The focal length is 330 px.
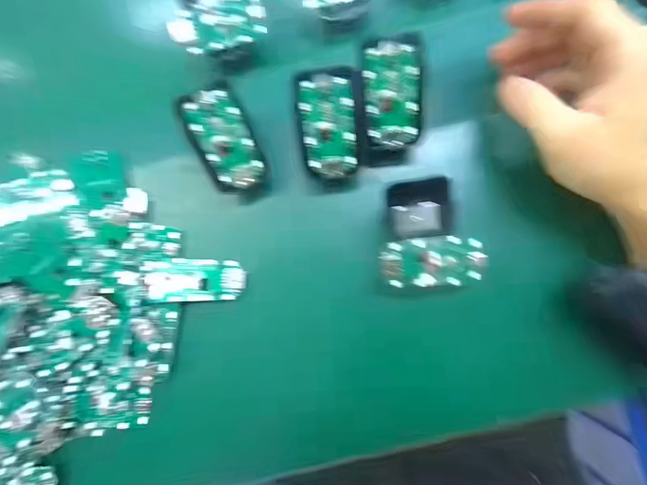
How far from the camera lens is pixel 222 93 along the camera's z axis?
0.730 ft

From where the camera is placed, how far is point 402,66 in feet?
0.699

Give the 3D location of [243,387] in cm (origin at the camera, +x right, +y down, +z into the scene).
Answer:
(-6.0, 10.8, 24.4)

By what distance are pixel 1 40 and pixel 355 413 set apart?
0.986 meters

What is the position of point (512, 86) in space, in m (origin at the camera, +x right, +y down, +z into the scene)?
(0.120, -0.099, 0.203)

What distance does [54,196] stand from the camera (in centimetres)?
25.2

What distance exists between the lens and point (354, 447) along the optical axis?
254 mm

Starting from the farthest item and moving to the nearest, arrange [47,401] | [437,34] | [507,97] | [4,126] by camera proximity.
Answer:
[4,126], [437,34], [47,401], [507,97]

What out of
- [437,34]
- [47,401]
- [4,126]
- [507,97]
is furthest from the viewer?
[4,126]

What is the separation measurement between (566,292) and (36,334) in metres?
0.370

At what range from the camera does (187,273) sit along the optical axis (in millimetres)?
243

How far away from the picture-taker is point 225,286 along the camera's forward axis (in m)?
0.242

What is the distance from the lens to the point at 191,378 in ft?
0.790

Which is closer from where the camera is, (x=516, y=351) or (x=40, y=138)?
(x=516, y=351)

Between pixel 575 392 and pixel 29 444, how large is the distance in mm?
376

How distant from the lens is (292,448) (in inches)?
9.63

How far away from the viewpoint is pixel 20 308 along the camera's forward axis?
234 millimetres

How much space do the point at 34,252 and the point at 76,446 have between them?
0.479 ft

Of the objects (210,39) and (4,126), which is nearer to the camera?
(210,39)

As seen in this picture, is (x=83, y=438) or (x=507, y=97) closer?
(x=507, y=97)

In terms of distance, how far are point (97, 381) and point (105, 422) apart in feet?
0.100

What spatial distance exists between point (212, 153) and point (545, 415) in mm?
294

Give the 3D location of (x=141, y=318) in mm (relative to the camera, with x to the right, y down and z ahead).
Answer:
(-130, 54, 237)
